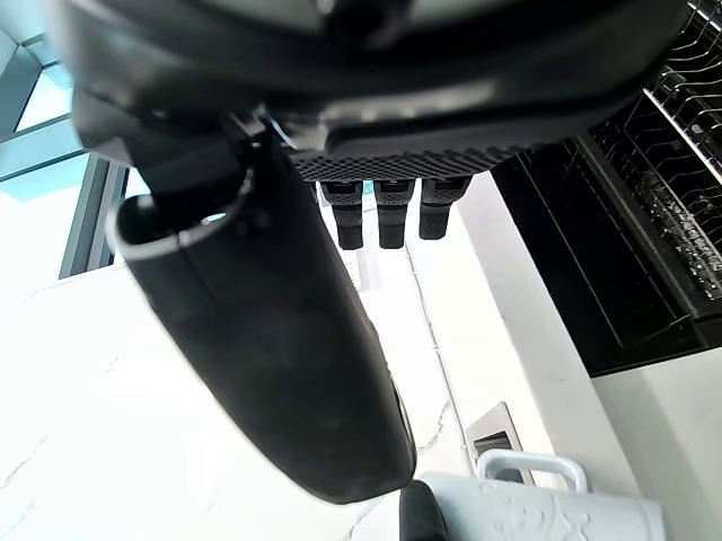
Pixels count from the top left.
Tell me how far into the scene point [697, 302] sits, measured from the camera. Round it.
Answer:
11 in.
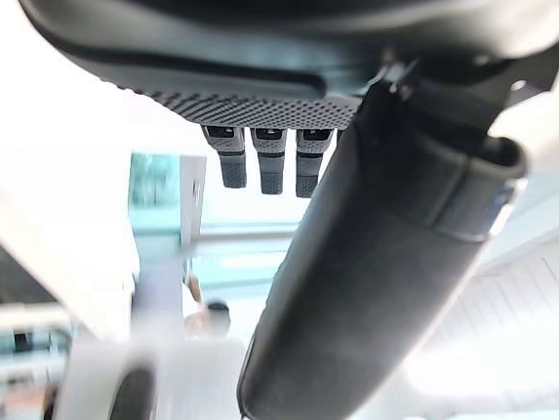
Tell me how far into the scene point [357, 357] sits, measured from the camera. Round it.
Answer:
3 in.
